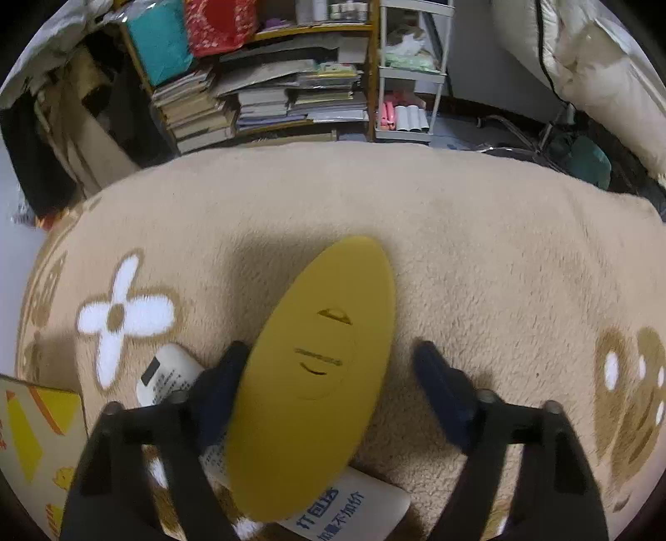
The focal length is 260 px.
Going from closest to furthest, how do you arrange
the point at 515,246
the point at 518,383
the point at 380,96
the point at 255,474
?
the point at 255,474
the point at 518,383
the point at 515,246
the point at 380,96

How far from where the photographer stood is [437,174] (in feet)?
0.536

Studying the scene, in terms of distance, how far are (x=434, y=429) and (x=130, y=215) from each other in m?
0.263

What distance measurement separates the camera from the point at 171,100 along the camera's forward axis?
50.8 centimetres

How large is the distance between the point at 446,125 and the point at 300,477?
1157 mm

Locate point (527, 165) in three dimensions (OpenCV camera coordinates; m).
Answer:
(0.192, -0.110, 0.181)

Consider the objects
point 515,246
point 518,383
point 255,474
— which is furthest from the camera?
point 515,246

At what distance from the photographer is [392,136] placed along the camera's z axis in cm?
75.3

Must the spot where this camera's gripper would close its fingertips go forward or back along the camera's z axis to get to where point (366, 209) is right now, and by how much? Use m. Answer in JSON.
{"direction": "forward", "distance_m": 0.020}

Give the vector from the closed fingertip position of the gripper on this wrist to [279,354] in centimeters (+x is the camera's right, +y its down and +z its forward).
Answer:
(-2.2, -0.6, -3.3)

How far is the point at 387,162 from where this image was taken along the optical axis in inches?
6.73

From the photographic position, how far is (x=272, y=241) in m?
0.141

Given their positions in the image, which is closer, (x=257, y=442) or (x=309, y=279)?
(x=257, y=442)

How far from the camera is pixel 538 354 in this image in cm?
10.5

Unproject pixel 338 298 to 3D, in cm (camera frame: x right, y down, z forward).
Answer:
(0.2, 0.9, 10.8)

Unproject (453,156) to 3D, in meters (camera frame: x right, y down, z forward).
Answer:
(0.099, -0.099, 0.178)

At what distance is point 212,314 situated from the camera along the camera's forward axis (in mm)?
122

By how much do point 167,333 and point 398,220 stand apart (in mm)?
147

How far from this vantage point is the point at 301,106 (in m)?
0.681

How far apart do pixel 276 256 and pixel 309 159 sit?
0.283 ft

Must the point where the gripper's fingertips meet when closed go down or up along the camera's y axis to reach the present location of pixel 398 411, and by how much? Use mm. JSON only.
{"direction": "down", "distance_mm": 24}

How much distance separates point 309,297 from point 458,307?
0.248 ft

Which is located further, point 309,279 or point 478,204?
point 478,204

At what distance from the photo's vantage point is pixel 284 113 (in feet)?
2.228

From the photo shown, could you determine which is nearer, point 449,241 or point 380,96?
point 449,241

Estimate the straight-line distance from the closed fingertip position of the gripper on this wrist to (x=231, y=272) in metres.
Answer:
0.068

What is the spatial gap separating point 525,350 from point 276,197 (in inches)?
6.92
